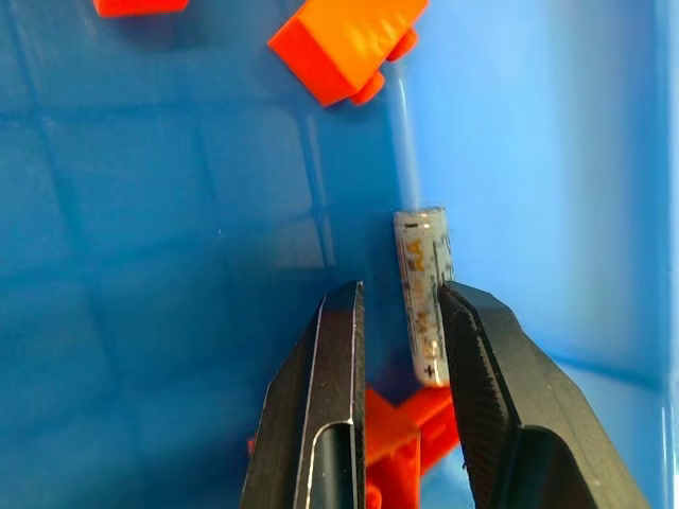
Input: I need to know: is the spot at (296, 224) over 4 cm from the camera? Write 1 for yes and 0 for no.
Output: 1
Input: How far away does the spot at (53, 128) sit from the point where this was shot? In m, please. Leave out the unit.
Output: 0.077
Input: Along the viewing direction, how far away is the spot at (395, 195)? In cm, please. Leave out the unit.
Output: 11.9
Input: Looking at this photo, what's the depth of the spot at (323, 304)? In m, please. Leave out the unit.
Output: 0.087
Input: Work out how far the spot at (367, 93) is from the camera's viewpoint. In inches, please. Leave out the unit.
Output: 4.0
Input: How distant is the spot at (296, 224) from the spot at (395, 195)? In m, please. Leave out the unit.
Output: 0.032
